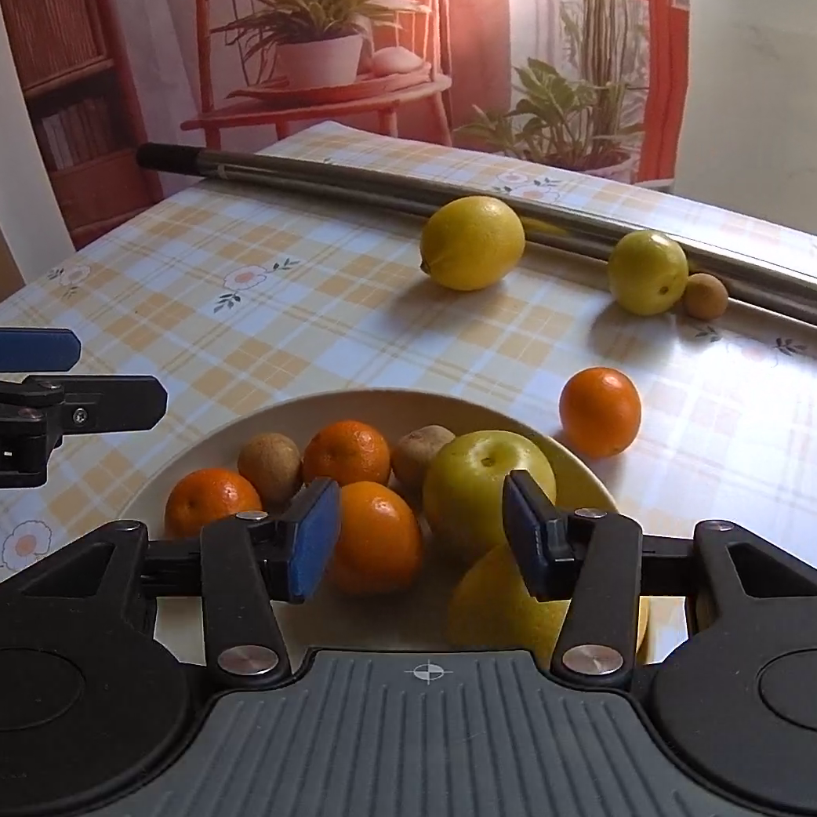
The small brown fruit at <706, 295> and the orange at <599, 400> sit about 120 mm from each other.
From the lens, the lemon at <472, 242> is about 321 mm away.
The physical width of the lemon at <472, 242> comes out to 62 mm.
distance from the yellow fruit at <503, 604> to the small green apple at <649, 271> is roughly 214 mm
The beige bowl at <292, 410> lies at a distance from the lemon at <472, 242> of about 140 mm.
